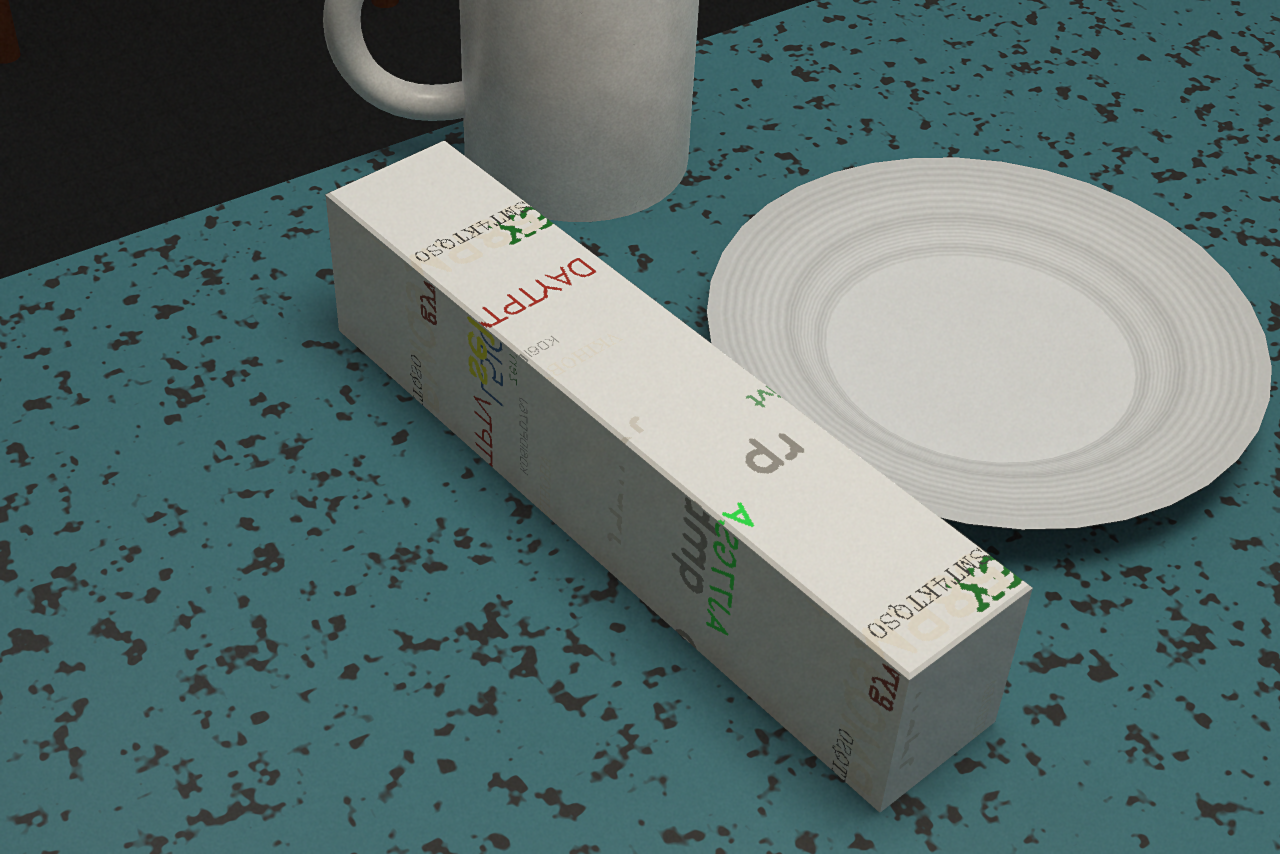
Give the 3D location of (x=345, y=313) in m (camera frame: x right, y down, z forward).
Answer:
(-0.075, -0.029, 0.474)

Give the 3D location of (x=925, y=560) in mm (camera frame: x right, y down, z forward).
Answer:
(57, 27, 372)

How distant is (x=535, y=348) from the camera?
0.413 m

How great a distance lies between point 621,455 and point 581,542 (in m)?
0.040

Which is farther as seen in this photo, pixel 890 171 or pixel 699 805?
pixel 890 171

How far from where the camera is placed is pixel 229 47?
1.857m

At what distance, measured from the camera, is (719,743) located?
394mm

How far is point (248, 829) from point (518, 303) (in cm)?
13.0

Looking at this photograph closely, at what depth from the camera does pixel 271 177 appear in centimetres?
170.6

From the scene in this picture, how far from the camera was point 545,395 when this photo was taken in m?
0.411

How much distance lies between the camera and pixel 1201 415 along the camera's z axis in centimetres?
45.5

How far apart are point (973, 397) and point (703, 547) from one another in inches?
4.38

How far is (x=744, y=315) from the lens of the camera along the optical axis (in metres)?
0.474

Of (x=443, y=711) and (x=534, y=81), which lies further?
(x=534, y=81)

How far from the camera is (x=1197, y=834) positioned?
0.382 meters

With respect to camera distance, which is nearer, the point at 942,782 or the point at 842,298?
the point at 942,782

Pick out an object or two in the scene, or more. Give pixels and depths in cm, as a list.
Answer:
- plate [997,338]: 48.4 cm

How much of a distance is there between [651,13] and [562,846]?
0.219 metres
